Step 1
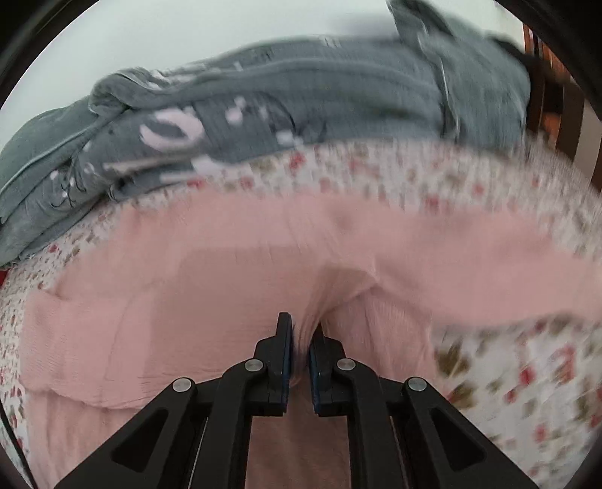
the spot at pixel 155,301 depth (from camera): 16.6 cm
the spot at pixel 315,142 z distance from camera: 29.7 cm
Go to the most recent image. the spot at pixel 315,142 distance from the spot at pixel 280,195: 11.3 cm
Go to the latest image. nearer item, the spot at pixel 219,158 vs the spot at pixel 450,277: the spot at pixel 450,277
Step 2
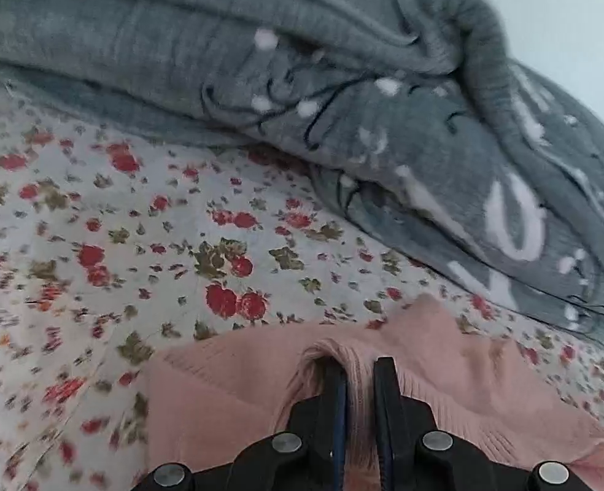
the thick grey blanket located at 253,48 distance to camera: 24.8 cm
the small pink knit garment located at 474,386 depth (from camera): 24.7 cm
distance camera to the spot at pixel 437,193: 28.9 cm
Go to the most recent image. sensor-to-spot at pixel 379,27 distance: 27.4 cm
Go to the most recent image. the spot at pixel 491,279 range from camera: 33.6 cm
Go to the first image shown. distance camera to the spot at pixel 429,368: 10.9 cm
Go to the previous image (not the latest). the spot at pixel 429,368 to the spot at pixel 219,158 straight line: 32.7 cm
